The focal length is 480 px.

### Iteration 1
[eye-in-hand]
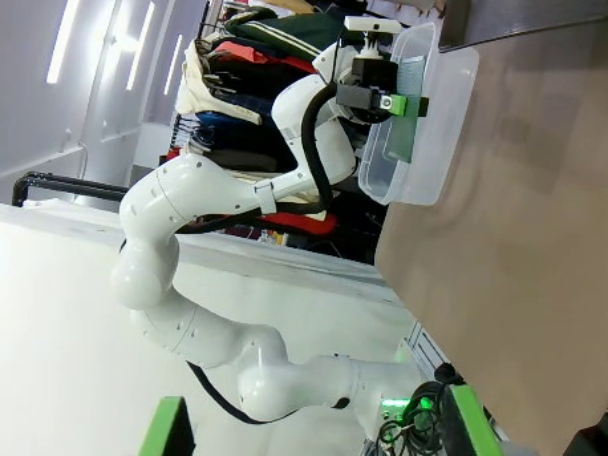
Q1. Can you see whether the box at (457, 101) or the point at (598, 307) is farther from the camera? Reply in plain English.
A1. The box at (457, 101) is more distant.

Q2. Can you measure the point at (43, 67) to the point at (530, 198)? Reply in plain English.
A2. It's about 304 cm.

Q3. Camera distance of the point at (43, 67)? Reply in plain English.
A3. Looks like 266 cm.


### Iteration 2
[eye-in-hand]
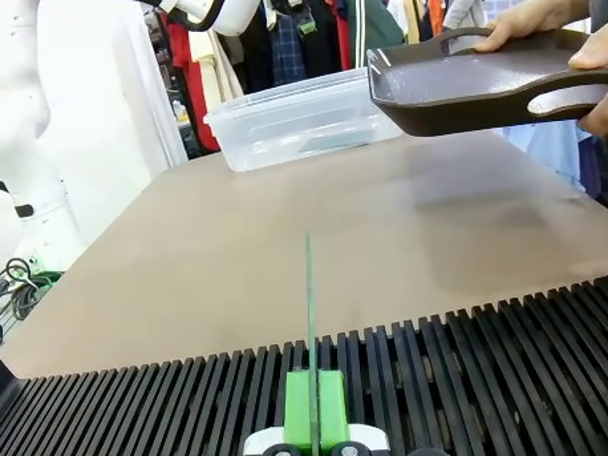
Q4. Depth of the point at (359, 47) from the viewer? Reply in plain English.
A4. Maybe 168 cm.

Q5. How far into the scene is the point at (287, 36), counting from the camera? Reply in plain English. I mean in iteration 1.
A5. Its depth is about 173 cm.

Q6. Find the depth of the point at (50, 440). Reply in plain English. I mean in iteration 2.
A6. 24 cm from the camera.

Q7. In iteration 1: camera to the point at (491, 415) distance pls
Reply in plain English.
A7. 53 cm or so.

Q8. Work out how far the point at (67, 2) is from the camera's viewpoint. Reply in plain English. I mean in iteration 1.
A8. It's roughly 268 cm from the lens.

